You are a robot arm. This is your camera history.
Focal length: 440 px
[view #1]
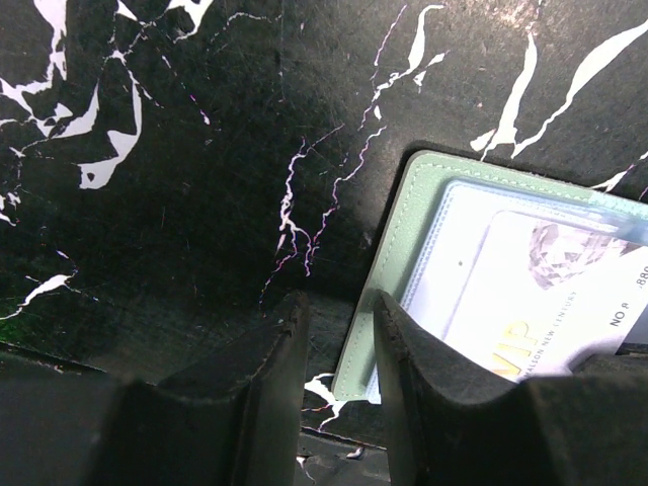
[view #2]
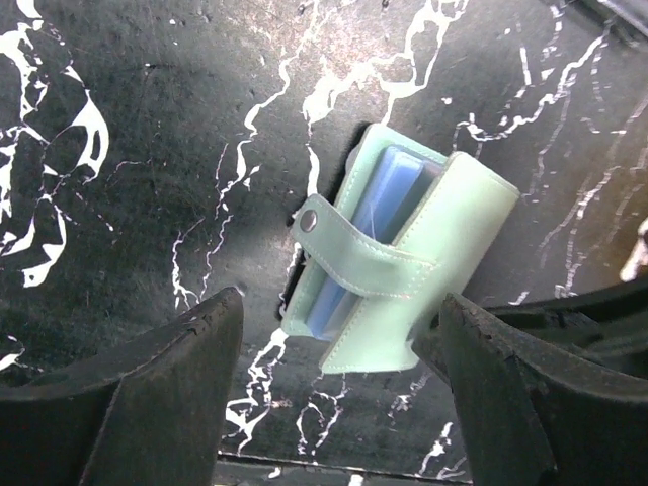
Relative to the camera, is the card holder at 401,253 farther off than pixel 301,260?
No
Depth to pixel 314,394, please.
Close to 234 millimeters.
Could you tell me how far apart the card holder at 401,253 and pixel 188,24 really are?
Straight line: 115 millimeters.
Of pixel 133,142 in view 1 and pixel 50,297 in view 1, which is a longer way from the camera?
Looks like pixel 50,297 in view 1.
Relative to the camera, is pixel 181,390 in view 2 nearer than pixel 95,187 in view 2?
Yes
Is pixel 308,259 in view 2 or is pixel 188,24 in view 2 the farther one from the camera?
It would be pixel 308,259 in view 2.
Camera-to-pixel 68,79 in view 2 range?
About 158 millimeters.
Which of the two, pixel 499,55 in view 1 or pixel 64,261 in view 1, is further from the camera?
Pixel 64,261 in view 1 is deeper.
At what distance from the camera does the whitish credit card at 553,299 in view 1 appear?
134 millimeters.
